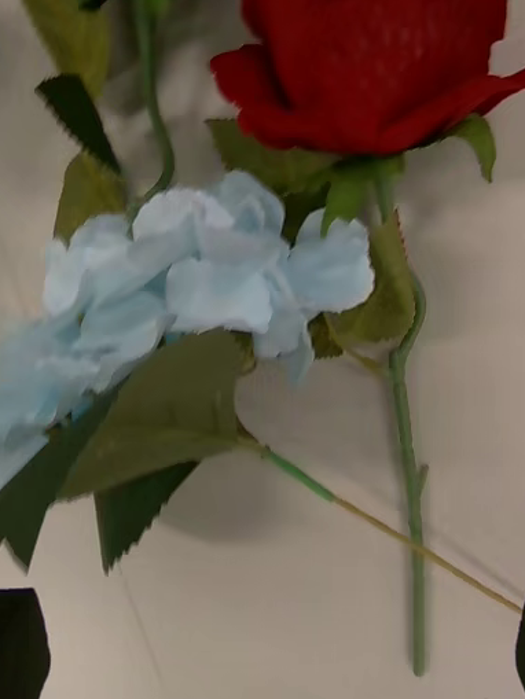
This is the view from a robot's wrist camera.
For my depth test, please say which of point (412, 91) and point (411, 642) is the farther object. Tell me briefly.
=> It's point (411, 642).
Distance, point (412, 91) to point (331, 511) in cm? Tell me briefly.
=> Around 18.7 centimeters, point to point.
How far off is point (331, 511) from whoever took this picture in cm? Tell me briefly.
=> It's roughly 25.7 centimeters from the lens.
What's the range from the camera to point (39, 28) in cm? Tell me briefly.
=> I'd say 20.5 centimeters.
Can you tell how far point (430, 607) is from the camera in cm? Tell me briefly.
=> It's 25.4 centimeters away.
what depth is point (411, 84) at
Report lengths in cm. Tell me briefly.
=> Roughly 13.4 centimeters from the viewpoint.
Give me the depth of point (412, 640). Report lengths in cm. Tell me briefly.
=> Somewhere near 26.6 centimeters.
